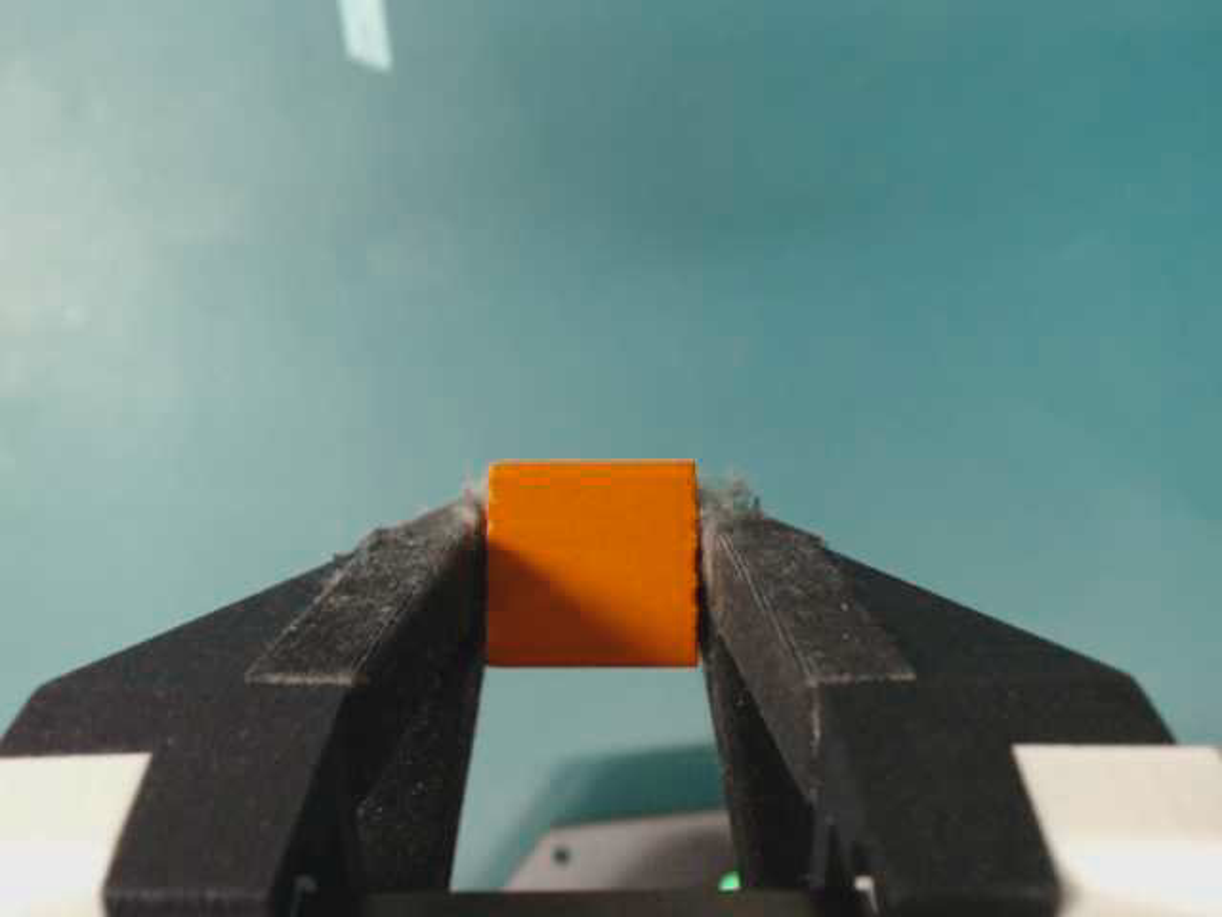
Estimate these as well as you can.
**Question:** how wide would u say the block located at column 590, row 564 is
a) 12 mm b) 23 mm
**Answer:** b

